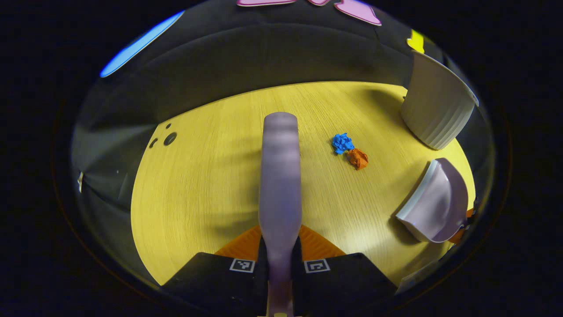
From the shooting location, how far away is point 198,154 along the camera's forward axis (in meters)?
0.274

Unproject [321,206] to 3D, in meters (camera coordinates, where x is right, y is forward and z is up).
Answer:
(0.061, 0.193, -0.077)

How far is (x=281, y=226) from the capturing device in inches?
3.95

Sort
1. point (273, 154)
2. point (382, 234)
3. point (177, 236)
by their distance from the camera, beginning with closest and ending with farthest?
1. point (273, 154)
2. point (382, 234)
3. point (177, 236)

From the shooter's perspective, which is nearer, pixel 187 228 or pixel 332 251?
pixel 332 251

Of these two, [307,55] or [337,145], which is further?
[307,55]

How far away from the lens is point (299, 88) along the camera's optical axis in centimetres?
36.8

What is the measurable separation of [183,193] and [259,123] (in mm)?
237

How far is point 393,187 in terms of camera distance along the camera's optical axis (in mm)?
187

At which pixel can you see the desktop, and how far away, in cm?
(202, 189), 22.8 cm

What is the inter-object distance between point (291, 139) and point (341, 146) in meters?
0.137

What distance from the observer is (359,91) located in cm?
34.9

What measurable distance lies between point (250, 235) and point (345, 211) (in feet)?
0.472

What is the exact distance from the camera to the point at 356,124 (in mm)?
272

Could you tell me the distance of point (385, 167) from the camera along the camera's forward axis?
210 mm

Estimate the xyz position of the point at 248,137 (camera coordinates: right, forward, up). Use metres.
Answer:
(-0.066, 0.281, 0.055)

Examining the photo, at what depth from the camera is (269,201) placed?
0.108 metres

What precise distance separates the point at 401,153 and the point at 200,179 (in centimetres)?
41.9
